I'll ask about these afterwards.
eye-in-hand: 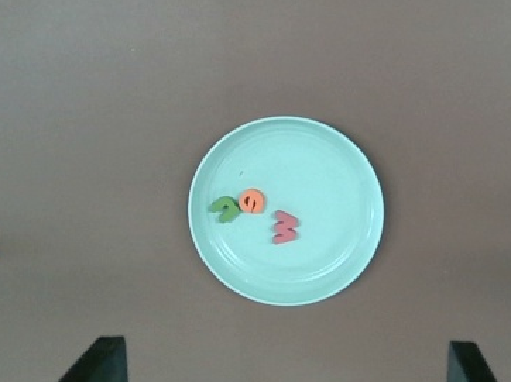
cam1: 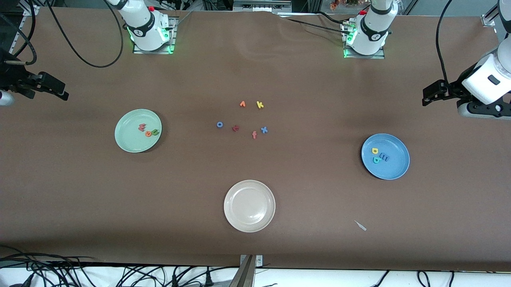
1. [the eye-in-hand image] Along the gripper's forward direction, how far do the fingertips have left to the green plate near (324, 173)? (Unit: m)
0.404 meters.
